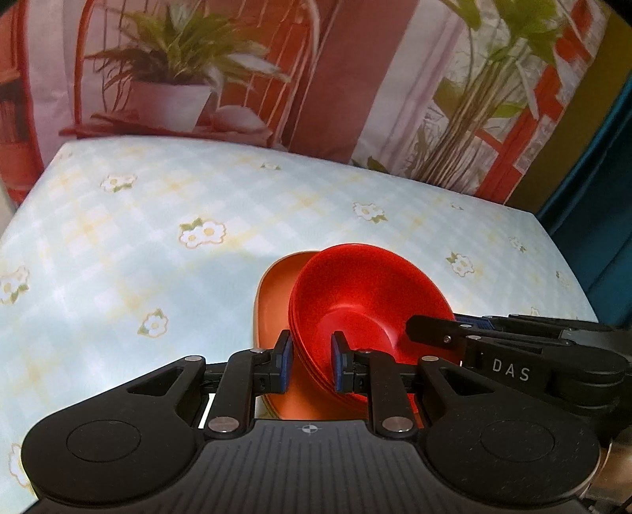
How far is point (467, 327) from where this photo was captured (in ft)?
0.49

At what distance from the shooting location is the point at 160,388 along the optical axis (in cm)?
7.7

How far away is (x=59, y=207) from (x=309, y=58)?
0.38 m

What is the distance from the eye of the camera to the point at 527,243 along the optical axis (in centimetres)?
45.5

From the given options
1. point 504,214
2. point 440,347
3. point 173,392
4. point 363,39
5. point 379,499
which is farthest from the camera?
point 504,214

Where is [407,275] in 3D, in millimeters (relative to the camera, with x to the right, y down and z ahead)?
(69, 6, 203)

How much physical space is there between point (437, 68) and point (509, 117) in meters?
0.18

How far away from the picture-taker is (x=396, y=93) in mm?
403

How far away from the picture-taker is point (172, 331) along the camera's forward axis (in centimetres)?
19.9

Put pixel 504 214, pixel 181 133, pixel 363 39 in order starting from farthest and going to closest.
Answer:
pixel 504 214 → pixel 181 133 → pixel 363 39

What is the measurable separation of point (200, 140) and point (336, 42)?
9.69 inches

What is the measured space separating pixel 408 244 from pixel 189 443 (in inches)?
12.89

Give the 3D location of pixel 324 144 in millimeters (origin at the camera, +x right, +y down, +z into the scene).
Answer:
(26, -213, 482)

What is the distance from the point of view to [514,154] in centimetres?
47.0

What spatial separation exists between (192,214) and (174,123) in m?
0.25

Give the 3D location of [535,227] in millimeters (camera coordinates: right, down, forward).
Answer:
(514, -91, 525)

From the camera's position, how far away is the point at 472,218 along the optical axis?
43.9 cm

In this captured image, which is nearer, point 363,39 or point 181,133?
point 363,39

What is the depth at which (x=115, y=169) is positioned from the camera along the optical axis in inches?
11.43

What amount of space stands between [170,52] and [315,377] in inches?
18.27

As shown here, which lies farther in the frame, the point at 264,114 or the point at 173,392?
the point at 264,114

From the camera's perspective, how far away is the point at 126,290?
0.21 meters
